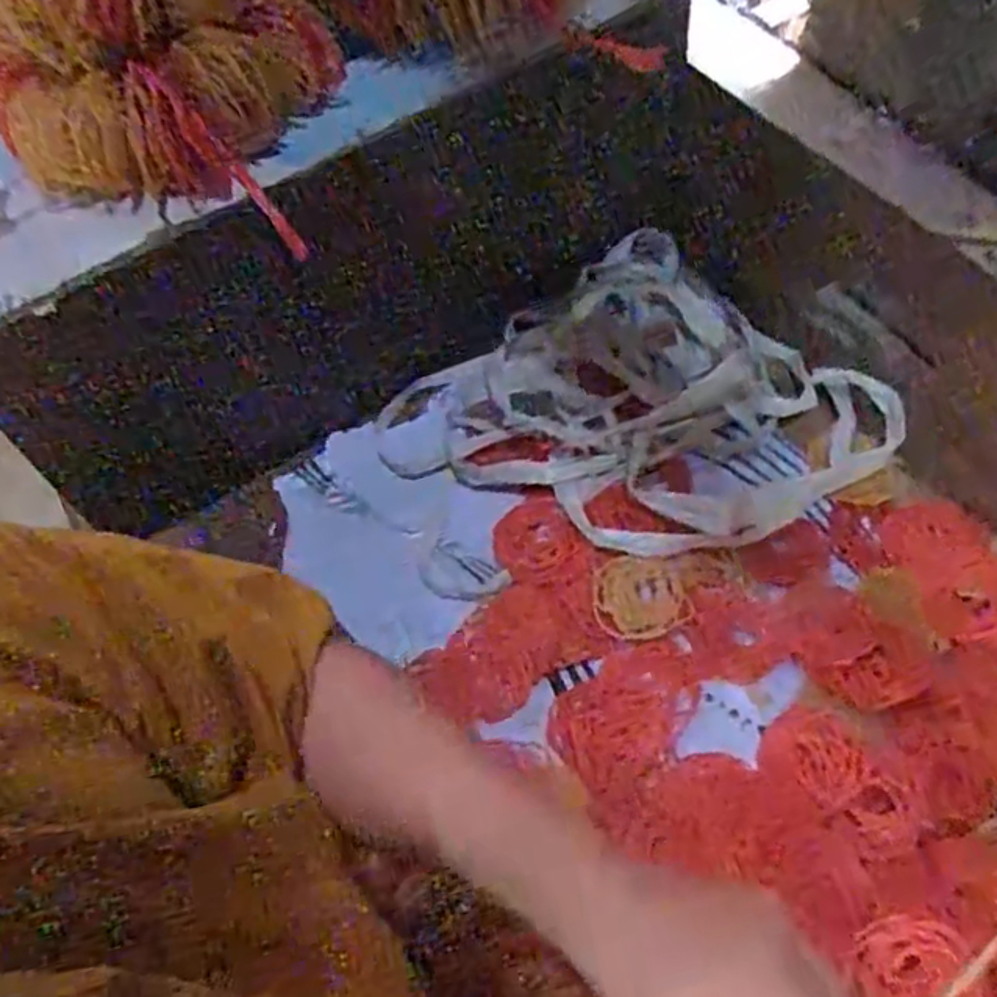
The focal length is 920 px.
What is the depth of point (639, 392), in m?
0.627
